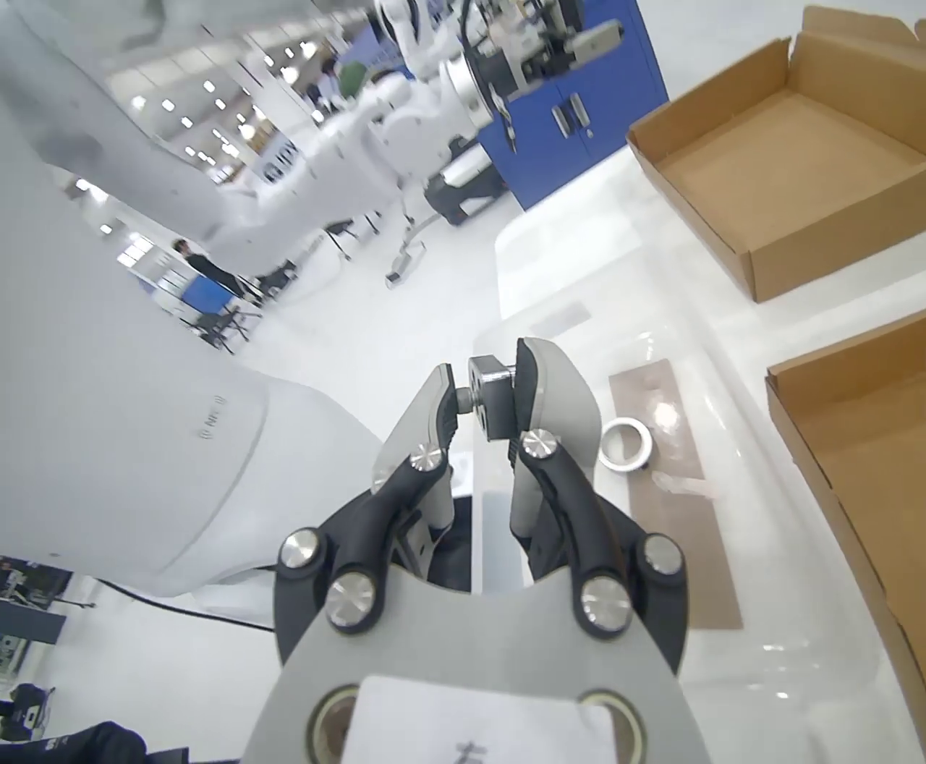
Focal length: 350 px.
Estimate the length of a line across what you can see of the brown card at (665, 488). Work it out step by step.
Real size ≈ 21.4 cm
Opposite edges: (630, 369), (708, 629)
Apparent size = √((708 - 630)² + (629 - 369)²) = 271 px
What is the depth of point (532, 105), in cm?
120.7
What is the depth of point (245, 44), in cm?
404.9
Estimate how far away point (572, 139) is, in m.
1.311
